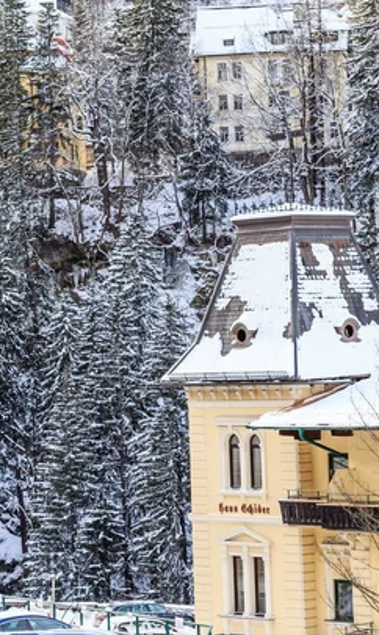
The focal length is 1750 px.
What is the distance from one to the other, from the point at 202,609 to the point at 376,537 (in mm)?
7737

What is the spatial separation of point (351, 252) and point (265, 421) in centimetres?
902

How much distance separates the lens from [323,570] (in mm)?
50860

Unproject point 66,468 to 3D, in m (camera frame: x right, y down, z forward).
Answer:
(-5.53, 6.80, 78.65)

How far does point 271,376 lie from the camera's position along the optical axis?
51.8 metres

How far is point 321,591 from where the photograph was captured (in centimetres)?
5080

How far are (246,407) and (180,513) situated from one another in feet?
78.3

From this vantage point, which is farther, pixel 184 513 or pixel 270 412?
pixel 184 513

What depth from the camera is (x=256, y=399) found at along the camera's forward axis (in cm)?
5242

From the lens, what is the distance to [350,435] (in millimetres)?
49652

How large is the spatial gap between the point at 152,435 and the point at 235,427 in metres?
24.5

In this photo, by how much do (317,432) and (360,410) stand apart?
2.46 metres

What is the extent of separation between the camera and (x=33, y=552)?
7704cm

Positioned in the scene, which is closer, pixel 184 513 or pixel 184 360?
pixel 184 360

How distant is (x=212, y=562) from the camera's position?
5289 centimetres

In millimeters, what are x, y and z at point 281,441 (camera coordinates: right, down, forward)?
(2705, 3677, 51619)

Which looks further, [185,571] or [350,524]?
[185,571]

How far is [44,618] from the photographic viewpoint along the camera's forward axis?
1511 inches

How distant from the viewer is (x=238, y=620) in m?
51.5

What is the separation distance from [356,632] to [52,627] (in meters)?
12.7

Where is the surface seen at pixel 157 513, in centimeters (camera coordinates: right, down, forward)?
(-139, 854, 7592)
